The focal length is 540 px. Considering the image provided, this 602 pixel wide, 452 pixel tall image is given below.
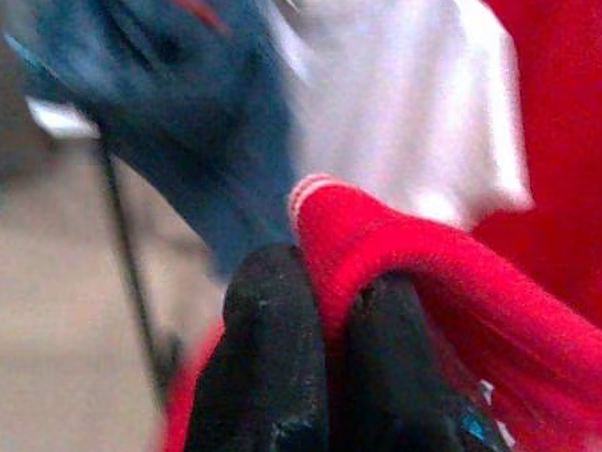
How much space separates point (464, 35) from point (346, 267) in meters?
0.400

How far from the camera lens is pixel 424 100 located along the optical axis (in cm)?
46.3

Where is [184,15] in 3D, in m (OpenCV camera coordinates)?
(-0.100, -0.181, 0.463)

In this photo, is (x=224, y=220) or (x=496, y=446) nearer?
(x=496, y=446)

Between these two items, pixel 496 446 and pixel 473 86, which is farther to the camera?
pixel 473 86

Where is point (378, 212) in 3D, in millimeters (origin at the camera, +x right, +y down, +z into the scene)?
(12, -2, 82)

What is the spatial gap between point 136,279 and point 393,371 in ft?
2.335

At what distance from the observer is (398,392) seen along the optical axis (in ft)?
0.196

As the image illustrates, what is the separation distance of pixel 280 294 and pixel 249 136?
0.425 meters

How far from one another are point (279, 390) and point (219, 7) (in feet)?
1.442

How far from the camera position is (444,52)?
17.17 inches

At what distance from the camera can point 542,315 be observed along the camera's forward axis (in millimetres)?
79

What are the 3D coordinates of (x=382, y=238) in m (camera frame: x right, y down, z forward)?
(0.011, 0.002, 0.074)

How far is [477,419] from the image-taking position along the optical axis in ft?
0.201

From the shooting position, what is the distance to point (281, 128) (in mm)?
465

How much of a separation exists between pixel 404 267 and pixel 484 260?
13 mm

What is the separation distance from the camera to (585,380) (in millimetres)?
81

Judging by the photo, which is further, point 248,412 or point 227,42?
point 227,42

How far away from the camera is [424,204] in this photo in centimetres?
50.5

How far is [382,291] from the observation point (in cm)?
7.0
